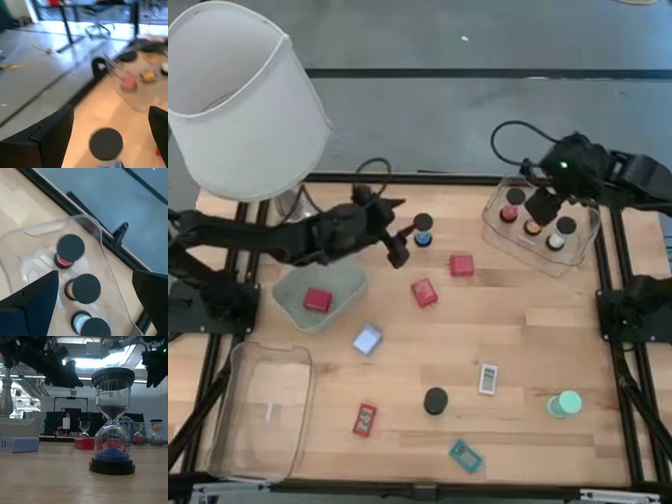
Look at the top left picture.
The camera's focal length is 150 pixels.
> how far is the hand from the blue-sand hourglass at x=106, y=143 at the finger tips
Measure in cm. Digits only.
10.8
